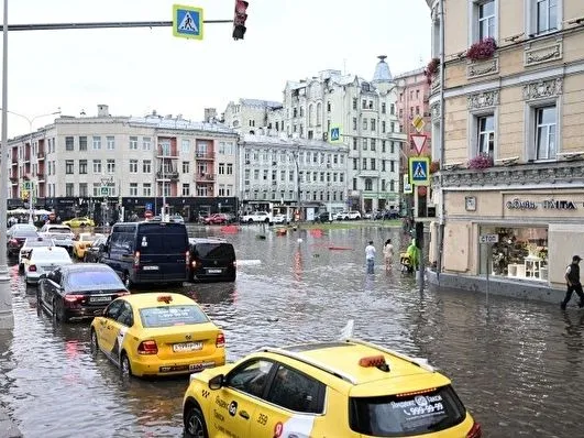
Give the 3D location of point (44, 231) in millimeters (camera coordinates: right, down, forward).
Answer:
(-15521, 794, 42166)

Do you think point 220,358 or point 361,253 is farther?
point 361,253

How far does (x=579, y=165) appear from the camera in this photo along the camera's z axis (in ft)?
64.8

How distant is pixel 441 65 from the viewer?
82.5ft

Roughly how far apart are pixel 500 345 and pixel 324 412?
9773 millimetres

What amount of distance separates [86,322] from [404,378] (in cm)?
1230

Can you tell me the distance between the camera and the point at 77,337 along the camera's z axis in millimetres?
15275

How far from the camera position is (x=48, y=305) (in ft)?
60.2

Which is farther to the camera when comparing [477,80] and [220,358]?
[477,80]

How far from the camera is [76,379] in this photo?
38.1ft

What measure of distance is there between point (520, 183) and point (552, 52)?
4125 millimetres

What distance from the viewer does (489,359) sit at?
44.0 ft

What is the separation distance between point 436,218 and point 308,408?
21150 millimetres

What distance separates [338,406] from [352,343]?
1.85 meters

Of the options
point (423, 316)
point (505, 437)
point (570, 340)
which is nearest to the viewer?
point (505, 437)

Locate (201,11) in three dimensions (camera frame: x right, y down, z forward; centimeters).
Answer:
(-191, -438, 1427)

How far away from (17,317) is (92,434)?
10.4 meters

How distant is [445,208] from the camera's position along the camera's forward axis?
993 inches

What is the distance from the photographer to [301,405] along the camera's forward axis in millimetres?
6409

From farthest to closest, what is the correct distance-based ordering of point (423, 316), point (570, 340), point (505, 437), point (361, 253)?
point (361, 253) > point (423, 316) > point (570, 340) > point (505, 437)

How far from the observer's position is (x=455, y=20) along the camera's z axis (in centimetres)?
2467

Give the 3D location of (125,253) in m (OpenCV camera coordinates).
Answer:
(-5.96, 1.24, 24.19)

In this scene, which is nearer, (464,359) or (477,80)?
(464,359)
